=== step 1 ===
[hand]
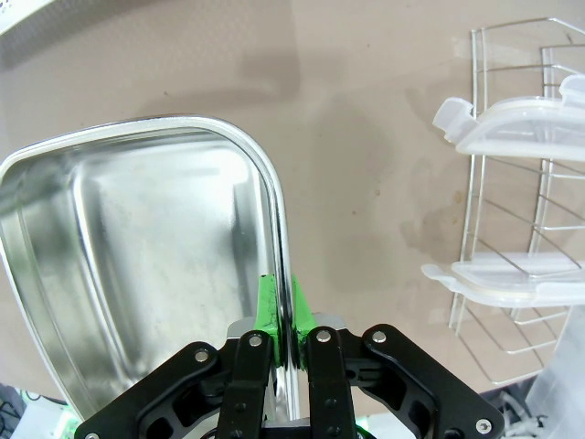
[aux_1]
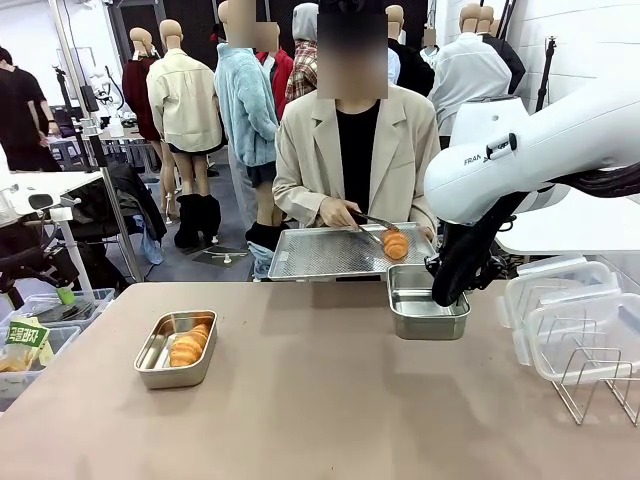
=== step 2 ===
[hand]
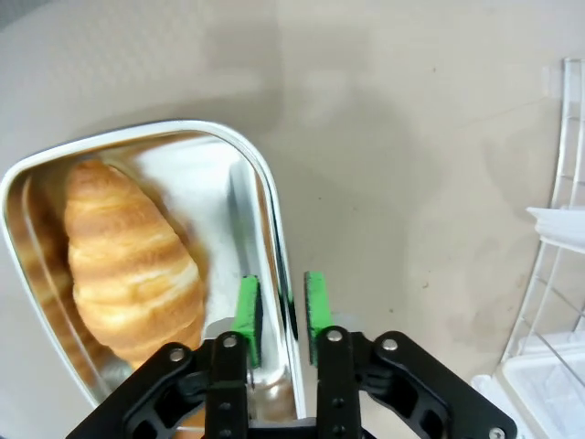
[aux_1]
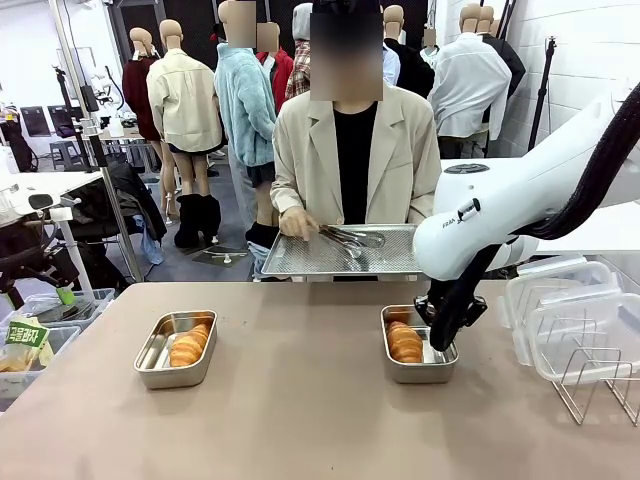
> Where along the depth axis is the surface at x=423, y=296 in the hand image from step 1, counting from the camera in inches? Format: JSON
{"estimate_in": 11.8}
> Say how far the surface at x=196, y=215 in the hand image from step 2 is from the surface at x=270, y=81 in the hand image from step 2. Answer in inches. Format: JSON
{"estimate_in": 2.9}
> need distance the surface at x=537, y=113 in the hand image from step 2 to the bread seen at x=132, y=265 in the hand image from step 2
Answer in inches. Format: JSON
{"estimate_in": 9.0}
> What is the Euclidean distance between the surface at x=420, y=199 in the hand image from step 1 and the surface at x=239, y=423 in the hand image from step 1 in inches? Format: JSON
{"estimate_in": 9.6}
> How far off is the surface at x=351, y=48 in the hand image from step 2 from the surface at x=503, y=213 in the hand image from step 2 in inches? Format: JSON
{"estimate_in": 5.0}
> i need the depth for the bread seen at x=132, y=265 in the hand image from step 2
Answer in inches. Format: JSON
{"estimate_in": 5.4}
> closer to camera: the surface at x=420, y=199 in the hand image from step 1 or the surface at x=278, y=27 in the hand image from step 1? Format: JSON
{"estimate": "surface at x=278, y=27 in the hand image from step 1"}
